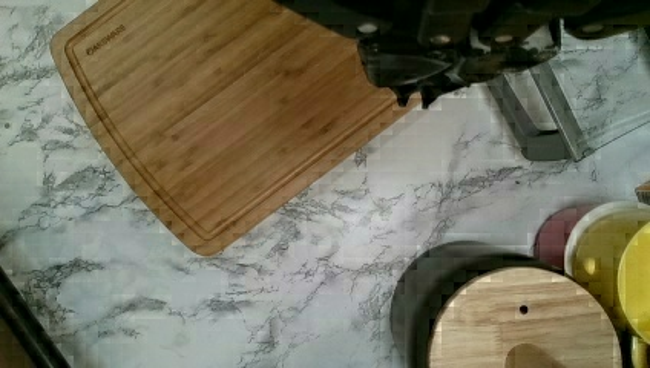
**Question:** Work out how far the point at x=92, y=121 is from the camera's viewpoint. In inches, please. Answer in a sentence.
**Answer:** In camera coordinates, the point at x=92, y=121 has a depth of 20.3 in.

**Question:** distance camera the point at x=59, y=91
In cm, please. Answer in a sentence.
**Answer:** The z-distance from the camera to the point at x=59, y=91 is 51.9 cm.

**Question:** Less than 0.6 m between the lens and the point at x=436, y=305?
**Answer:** Yes

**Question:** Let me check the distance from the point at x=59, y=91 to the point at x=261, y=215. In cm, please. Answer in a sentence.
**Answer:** The segment joining the point at x=59, y=91 and the point at x=261, y=215 has a length of 26.0 cm.

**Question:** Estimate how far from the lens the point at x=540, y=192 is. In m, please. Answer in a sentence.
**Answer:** From where the picture was taken, the point at x=540, y=192 is about 0.511 m away.

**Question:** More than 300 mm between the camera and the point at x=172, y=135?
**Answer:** Yes

